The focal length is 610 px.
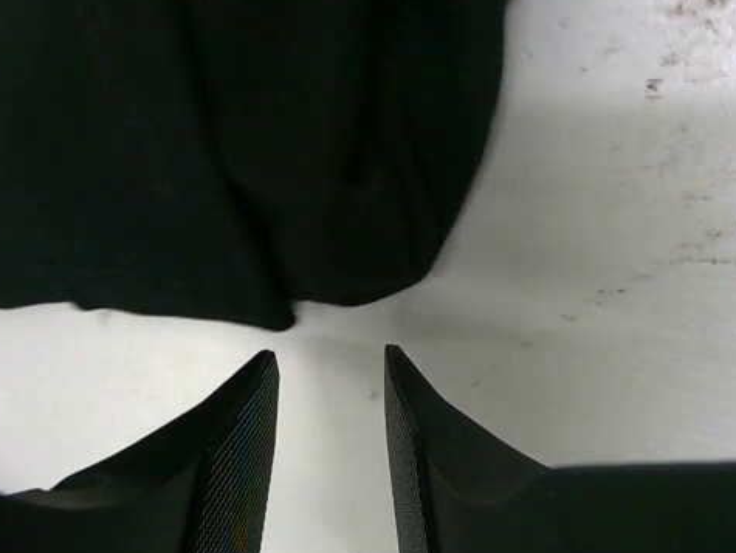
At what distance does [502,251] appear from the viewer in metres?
0.138

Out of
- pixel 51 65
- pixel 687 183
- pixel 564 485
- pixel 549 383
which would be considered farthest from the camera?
pixel 51 65

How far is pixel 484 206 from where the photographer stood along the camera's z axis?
137 mm

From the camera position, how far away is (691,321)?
0.123 m

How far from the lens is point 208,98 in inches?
5.98

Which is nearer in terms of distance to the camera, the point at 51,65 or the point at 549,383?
the point at 549,383

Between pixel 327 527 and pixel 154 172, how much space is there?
0.391ft

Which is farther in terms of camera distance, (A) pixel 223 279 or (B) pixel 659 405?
(A) pixel 223 279

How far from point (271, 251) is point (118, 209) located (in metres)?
0.053

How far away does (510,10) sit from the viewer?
124mm

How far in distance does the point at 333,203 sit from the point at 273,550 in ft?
0.426

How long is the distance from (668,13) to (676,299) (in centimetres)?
5.4

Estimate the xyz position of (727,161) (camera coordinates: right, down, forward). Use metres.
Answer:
(0.066, -0.021, 0.113)

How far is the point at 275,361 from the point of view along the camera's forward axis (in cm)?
14.1

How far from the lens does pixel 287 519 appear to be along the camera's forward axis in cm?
19.8

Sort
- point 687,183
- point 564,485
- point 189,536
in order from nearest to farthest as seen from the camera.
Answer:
point 564,485 → point 189,536 → point 687,183

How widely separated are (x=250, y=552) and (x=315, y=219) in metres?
0.075

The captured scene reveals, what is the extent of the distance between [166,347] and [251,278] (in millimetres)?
60

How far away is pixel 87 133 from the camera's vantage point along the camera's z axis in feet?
0.566

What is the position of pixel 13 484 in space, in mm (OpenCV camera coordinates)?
(-175, 103, 292)

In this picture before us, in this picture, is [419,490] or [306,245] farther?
[306,245]

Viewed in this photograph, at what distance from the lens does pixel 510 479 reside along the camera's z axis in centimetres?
7.2

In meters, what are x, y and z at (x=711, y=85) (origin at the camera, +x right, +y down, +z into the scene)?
(0.062, -0.034, 0.111)
